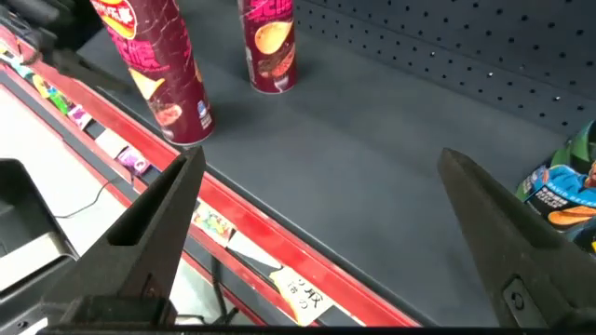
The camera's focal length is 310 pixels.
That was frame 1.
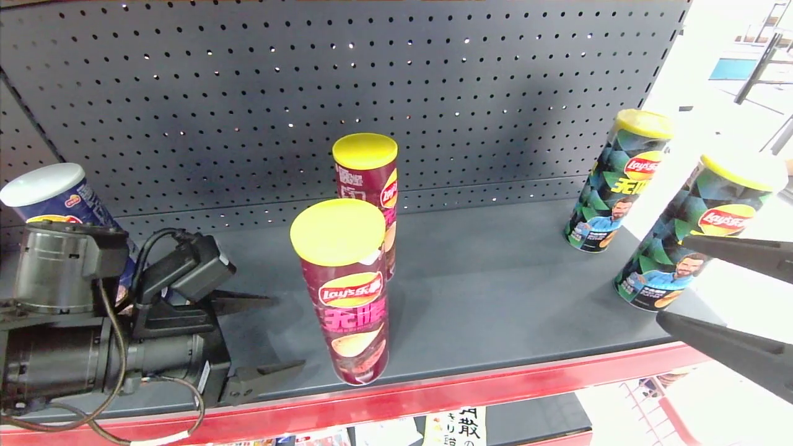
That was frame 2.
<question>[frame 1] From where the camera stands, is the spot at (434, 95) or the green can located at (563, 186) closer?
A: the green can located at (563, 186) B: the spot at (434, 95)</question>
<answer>A</answer>
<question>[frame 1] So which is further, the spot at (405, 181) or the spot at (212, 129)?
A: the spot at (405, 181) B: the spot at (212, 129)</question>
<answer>B</answer>
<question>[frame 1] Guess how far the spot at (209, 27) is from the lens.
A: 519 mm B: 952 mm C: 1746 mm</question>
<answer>A</answer>
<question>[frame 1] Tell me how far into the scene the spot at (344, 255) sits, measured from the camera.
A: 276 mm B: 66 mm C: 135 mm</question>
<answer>A</answer>
